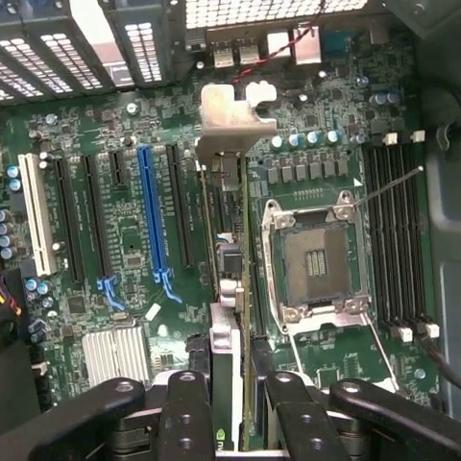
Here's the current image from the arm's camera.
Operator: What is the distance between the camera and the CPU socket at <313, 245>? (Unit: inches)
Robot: 11.1 in
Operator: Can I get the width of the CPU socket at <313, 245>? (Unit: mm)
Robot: 76 mm
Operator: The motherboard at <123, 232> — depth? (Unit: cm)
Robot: 27.8 cm
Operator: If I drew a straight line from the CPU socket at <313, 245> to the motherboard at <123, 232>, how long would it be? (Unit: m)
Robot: 0.141 m
